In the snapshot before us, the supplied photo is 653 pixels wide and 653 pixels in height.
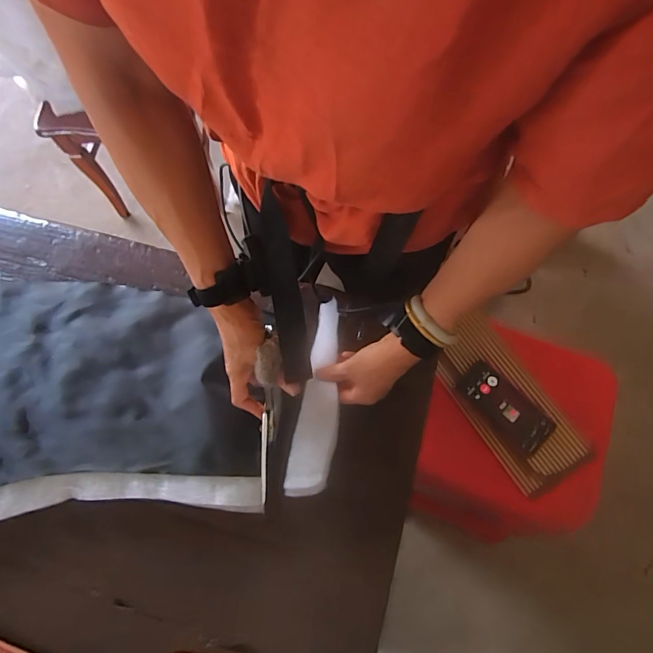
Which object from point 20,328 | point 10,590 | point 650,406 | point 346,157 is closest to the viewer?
point 346,157

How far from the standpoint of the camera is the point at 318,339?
52.8 centimetres

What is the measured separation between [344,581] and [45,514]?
368mm

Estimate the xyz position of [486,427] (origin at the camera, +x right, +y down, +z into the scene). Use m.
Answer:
(0.265, 0.168, 0.670)

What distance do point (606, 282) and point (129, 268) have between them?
1462 mm

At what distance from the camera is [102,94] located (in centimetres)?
29.1

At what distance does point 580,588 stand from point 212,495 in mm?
1118

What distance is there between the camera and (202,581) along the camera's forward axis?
0.469 m

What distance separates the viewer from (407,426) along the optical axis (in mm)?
526

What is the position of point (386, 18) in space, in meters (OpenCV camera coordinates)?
(0.025, -0.131, 0.172)

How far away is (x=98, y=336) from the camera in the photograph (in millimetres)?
560

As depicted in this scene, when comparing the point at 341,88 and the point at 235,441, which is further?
the point at 235,441

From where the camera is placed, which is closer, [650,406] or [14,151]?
[650,406]

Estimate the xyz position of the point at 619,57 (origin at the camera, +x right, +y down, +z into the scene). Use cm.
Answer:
(12.5, -11.5, 17.2)

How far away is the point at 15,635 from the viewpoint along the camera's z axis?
44.2 centimetres

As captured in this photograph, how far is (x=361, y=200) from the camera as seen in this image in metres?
0.292

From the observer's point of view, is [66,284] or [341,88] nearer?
[341,88]

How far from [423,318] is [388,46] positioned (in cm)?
26.5

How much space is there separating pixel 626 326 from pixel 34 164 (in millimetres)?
2261

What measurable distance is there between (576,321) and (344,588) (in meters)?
1.069

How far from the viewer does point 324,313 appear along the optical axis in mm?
531

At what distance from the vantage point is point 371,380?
0.469m

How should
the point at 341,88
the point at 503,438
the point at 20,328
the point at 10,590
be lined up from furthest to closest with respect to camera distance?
the point at 503,438, the point at 20,328, the point at 10,590, the point at 341,88
